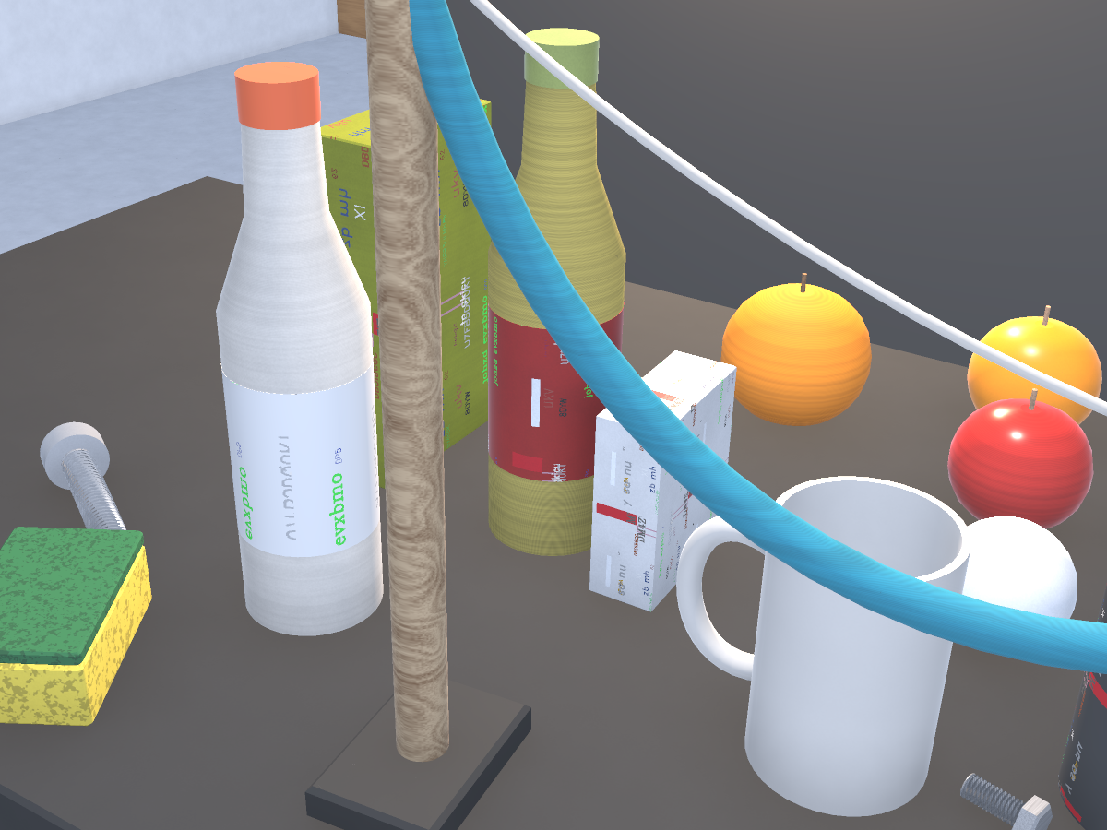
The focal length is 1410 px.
Tell me the distance from the camera to the bolt at (1007,805). Give it in inches. Number only.
Answer: 19.7
From the camera, how far is the surface at (416,243) (inches)? Number only.
Answer: 16.3
closest to cam between the surface at (733,494) and the box at (645,494)?
Answer: surface at (733,494)
